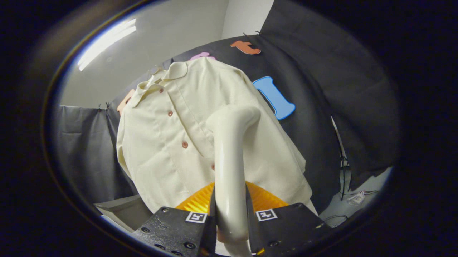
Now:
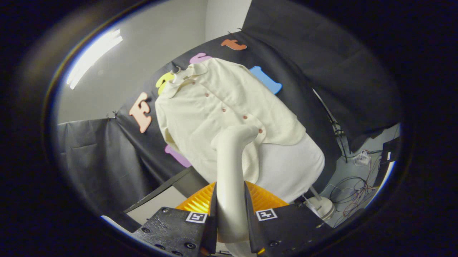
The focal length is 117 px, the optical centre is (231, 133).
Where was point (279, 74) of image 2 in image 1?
[294, 91]
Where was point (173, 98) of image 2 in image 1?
[135, 108]
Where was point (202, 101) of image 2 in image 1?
[161, 122]
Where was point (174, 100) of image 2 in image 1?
[136, 111]
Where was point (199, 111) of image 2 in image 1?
[154, 136]
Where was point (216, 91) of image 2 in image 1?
[184, 110]
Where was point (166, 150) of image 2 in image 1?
hidden
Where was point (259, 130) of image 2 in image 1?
hidden
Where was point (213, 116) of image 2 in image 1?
[169, 150]
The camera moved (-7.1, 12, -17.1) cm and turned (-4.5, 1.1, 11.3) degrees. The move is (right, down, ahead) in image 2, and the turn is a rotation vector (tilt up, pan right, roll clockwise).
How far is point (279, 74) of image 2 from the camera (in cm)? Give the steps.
In image 1: (294, 91)
Lens distortion: too large to triangulate
Depth ≈ 74.1 cm
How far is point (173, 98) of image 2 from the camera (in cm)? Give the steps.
In image 1: (135, 108)
Lens distortion: too large to triangulate
Depth ≈ 42.5 cm
